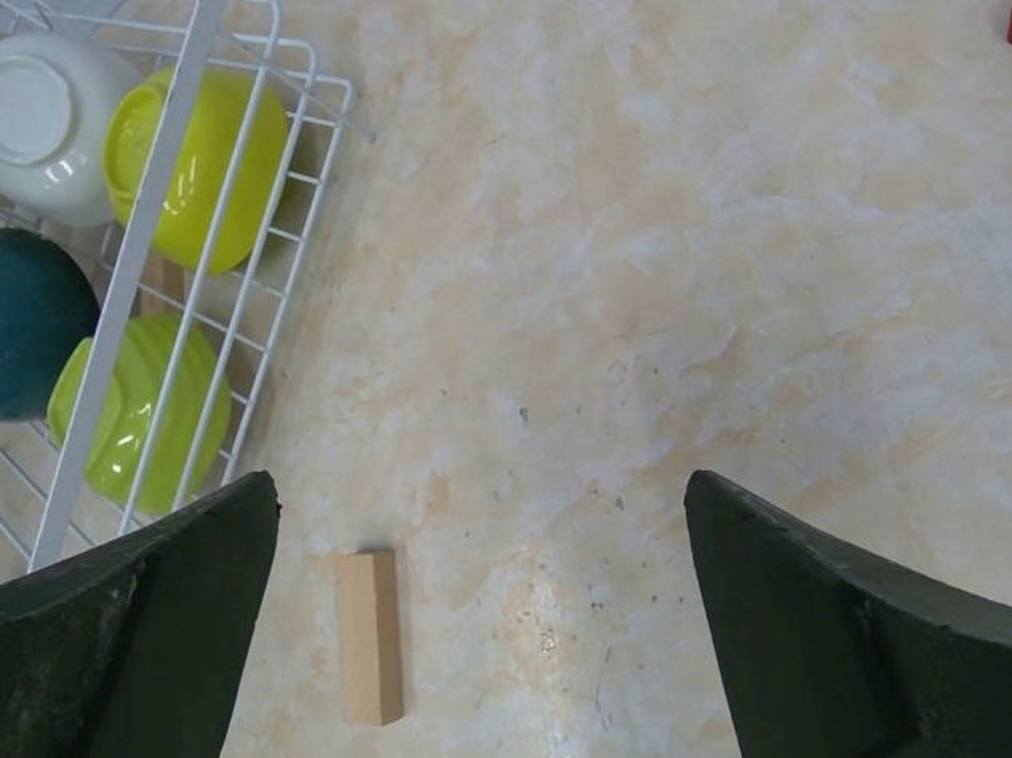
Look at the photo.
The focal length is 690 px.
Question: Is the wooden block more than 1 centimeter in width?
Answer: yes

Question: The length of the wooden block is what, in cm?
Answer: 7.6

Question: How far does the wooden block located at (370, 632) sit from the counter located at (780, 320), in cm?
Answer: 21.7

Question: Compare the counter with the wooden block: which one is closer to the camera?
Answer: counter

